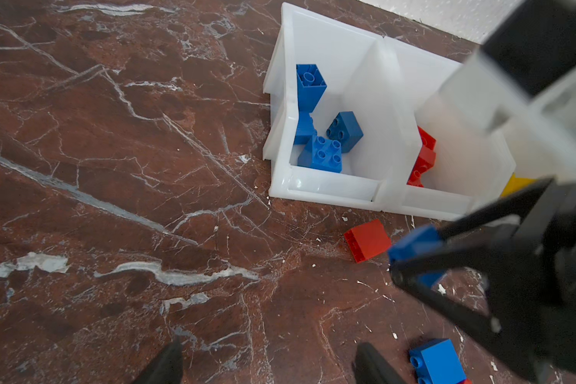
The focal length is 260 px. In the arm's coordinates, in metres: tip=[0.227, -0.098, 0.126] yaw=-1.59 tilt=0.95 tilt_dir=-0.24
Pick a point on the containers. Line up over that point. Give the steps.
Containers: at (332, 189)
Where the gripper would land: (219, 352)
Gap right in the picture ≈ 0.090 m
Gap up in the picture ≈ 0.127 m
Picture right, in the arm's axes = (cos(yaw), sin(yaw)) = (cos(-1.59), sin(-1.59)) = (-0.019, -1.000)
Picture up, in the arm's axes = (-sin(yaw), cos(yaw)) = (1.000, -0.019)
Move = gap right × picture right + gap up × picture up = 0.090 × (-0.019, -1.000) + 0.127 × (1.000, -0.019) = (0.125, -0.092) m
Goal = tip + move = (0.227, -0.098) + (0.125, -0.092) = (0.352, -0.190) m
Length of the move = √(0.125² + (-0.092)²) = 0.155 m
Lined up before the move (within 0.02 m)? 0.155 ≥ 0.02, so no
